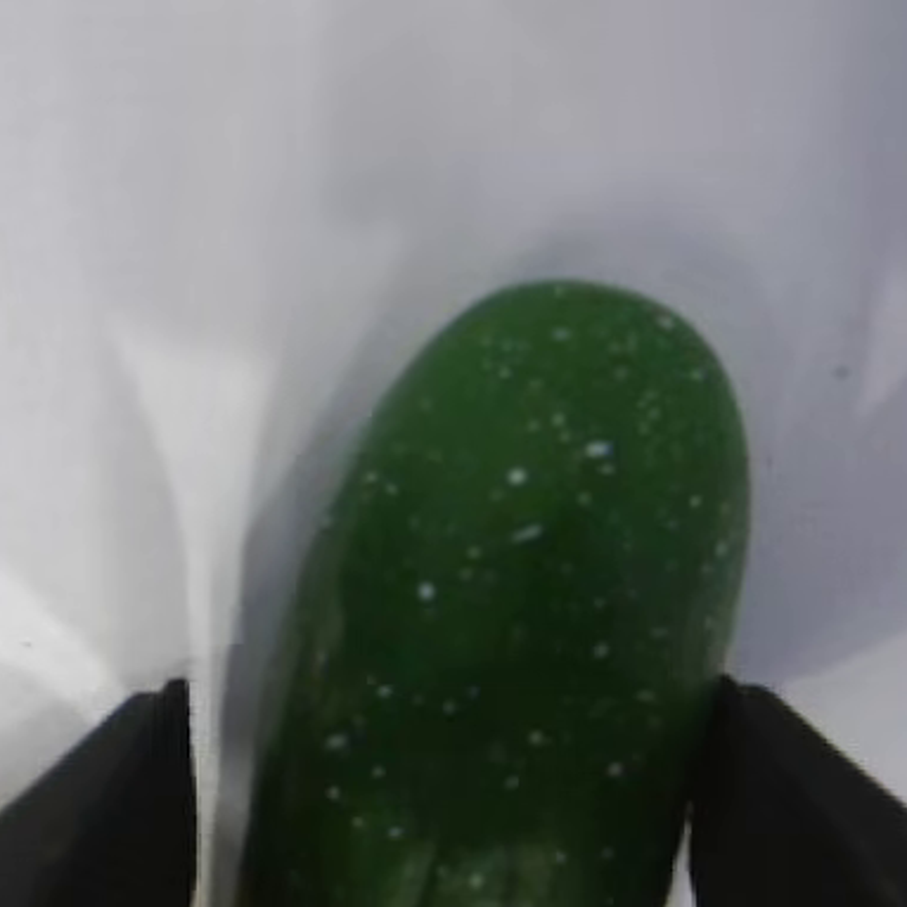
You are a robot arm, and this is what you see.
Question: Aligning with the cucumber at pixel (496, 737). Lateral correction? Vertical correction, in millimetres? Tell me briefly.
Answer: I'd say 4 millimetres to the right and 17 millimetres up.

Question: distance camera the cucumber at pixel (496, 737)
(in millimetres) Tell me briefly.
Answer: Estimated at 96 millimetres.

